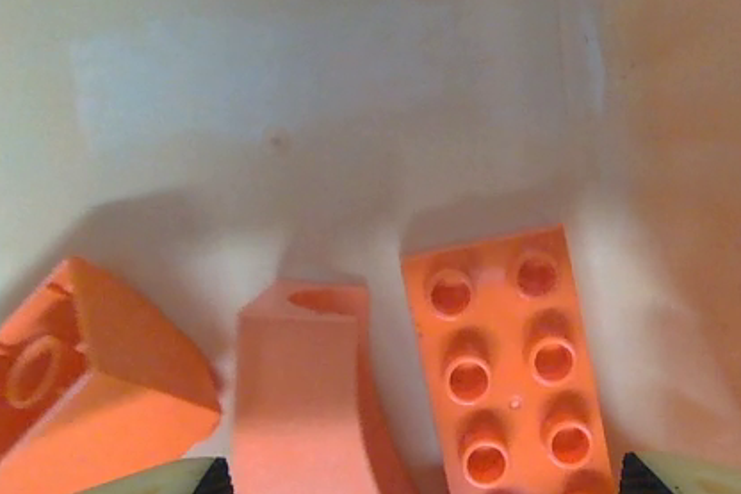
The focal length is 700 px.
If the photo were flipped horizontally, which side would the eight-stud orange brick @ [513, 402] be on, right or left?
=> left
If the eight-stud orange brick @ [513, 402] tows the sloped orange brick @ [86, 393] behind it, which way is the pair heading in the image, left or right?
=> right
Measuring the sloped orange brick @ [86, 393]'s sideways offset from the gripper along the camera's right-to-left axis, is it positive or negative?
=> positive
